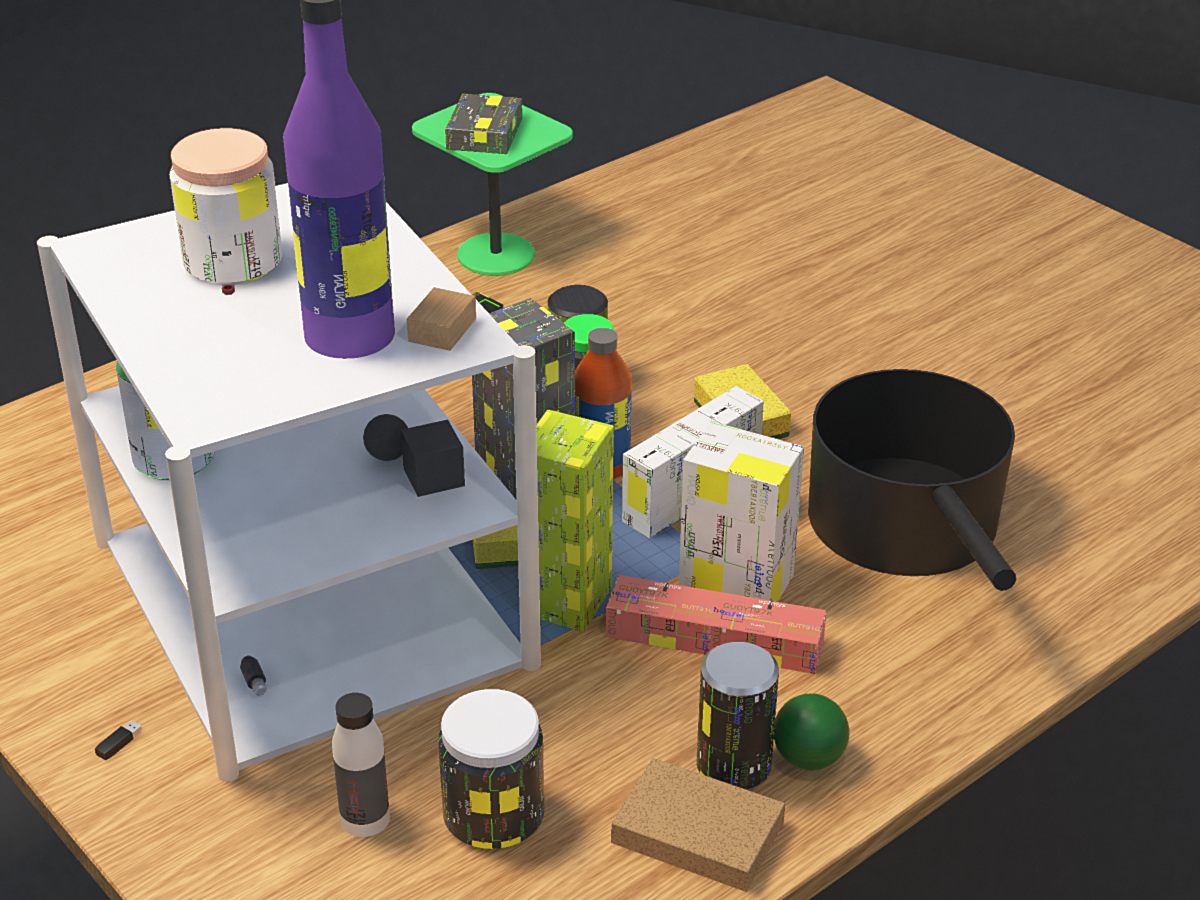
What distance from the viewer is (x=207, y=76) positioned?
4.430 m

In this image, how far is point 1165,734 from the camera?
8.963 ft

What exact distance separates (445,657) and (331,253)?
0.448 m

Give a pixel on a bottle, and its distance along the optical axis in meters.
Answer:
(605, 391), 1.964 meters

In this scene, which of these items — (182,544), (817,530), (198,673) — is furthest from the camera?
(817,530)

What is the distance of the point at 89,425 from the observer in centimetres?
185.1

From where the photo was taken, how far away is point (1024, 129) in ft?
13.888

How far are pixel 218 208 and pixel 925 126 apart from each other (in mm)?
1341

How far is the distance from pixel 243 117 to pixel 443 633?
8.800ft

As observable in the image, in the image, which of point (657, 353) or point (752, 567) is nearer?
point (752, 567)

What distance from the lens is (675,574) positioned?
6.259 ft

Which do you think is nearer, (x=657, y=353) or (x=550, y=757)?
(x=550, y=757)

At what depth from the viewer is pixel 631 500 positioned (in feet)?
6.385

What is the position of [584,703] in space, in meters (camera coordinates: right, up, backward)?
(-0.014, -0.232, -1.761)

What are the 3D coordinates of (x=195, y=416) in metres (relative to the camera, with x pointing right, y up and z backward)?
(-0.319, 0.026, -1.518)

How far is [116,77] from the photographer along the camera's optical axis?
14.514 feet

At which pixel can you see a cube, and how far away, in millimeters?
(433, 458), 1697 millimeters

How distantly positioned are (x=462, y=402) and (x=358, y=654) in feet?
1.408

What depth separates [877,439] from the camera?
204.3 centimetres
